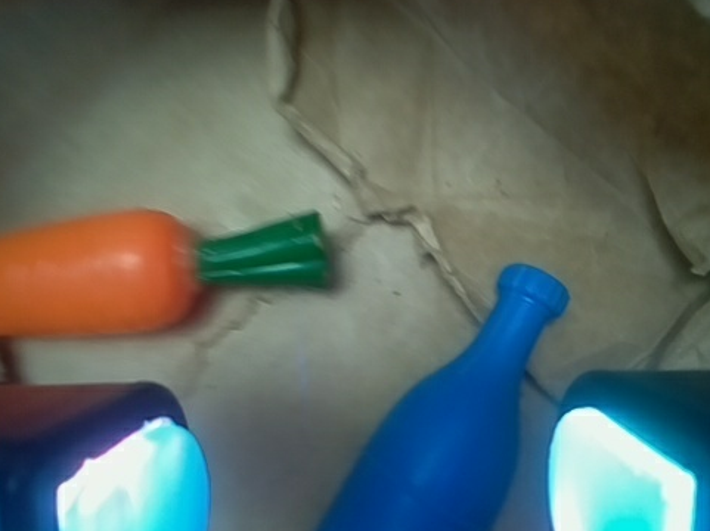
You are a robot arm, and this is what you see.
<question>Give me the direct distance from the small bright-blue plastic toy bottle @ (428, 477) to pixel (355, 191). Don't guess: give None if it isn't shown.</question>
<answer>Close to 74 mm.</answer>
